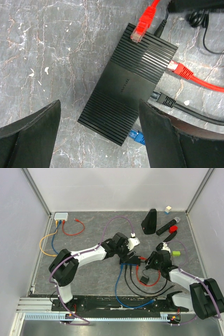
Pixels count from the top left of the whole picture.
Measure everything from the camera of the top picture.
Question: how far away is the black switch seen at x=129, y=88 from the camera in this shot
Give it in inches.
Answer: Around 7 inches.

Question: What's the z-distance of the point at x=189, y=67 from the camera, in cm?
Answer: Around 21 centimeters.

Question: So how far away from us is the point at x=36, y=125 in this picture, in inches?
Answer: Around 4 inches.

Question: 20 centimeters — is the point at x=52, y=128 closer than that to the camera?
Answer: Yep.

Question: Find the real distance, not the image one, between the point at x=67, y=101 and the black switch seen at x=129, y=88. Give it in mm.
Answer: Around 96 millimeters.

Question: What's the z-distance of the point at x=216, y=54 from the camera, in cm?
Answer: Around 20 centimeters.

